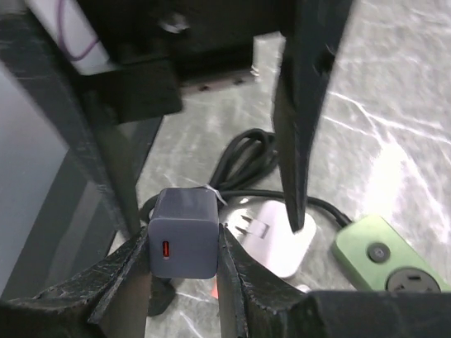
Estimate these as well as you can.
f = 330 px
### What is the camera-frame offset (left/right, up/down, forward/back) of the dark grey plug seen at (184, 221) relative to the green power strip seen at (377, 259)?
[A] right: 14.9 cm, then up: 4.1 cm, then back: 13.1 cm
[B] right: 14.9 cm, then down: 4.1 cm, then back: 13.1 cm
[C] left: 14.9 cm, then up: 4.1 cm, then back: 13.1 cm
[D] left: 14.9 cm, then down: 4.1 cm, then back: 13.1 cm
[C]

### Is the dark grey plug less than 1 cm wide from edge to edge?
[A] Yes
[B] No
[B]

